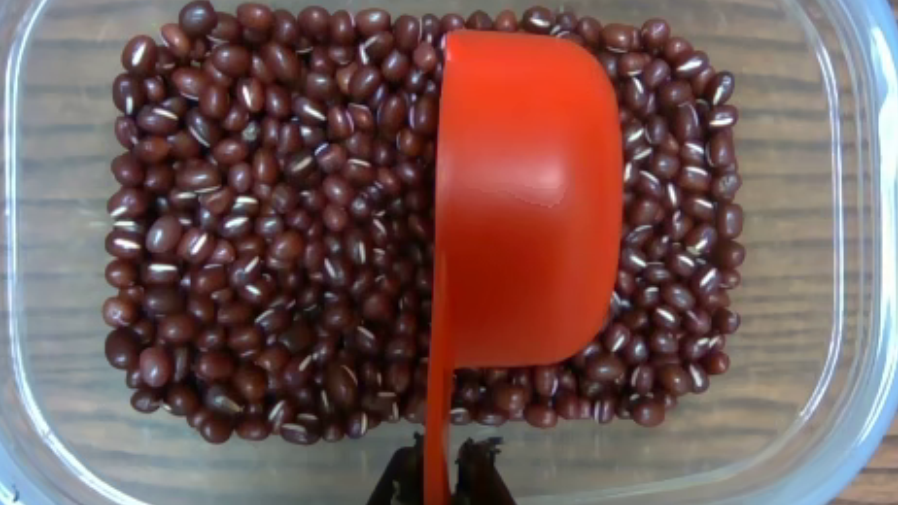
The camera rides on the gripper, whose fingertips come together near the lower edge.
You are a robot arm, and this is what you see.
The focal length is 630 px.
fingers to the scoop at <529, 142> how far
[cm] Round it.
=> 5 centimeters.
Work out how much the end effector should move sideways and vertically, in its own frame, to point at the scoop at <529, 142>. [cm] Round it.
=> Right 1 centimeter, up 5 centimeters.
